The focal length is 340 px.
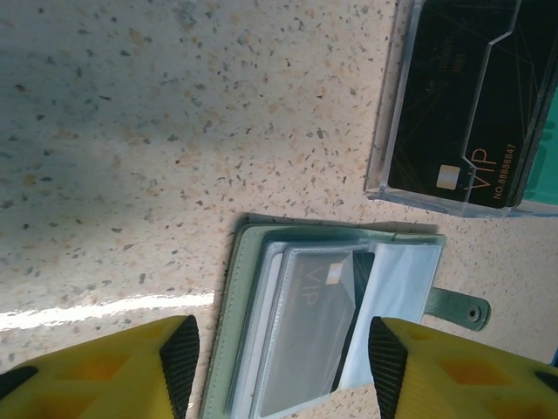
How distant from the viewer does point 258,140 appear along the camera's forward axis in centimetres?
13.9

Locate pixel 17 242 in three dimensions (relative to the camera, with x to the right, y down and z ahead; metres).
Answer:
(-0.080, 0.010, 0.103)

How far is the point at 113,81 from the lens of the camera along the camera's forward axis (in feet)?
0.346

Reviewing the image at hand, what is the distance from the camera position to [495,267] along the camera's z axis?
0.310 metres

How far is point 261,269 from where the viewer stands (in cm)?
14.6

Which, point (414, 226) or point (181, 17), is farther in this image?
point (414, 226)

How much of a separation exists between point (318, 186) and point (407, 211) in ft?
0.253

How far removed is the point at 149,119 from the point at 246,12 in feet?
0.172

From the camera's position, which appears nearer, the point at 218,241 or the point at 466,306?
the point at 218,241

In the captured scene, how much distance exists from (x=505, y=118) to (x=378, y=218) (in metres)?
0.079

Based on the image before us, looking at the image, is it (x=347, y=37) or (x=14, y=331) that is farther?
(x=347, y=37)

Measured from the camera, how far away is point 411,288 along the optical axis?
0.696 ft

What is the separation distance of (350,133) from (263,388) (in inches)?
5.07

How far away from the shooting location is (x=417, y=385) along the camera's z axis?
0.207ft

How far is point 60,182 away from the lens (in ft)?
0.344

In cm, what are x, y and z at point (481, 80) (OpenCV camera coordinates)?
(9.2, -5.8, 15.2)

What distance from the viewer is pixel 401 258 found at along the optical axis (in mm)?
199
